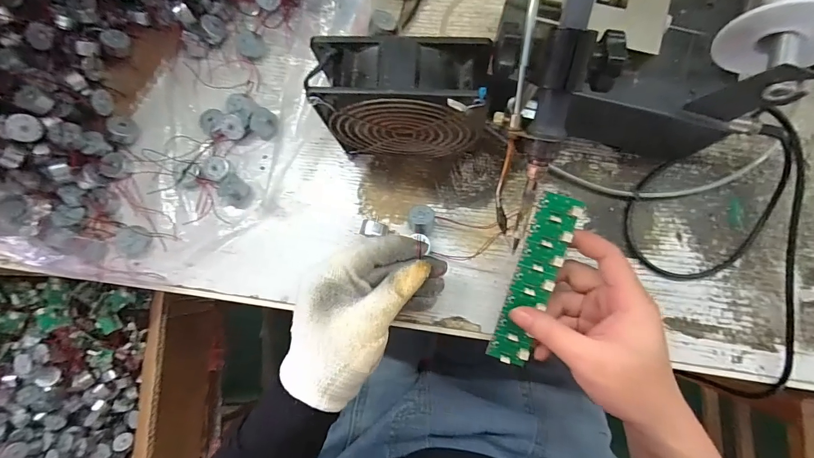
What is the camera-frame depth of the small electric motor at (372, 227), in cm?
33.4
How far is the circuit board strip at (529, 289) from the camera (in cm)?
28.8
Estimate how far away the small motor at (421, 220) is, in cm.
33.5
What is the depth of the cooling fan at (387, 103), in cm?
29.4
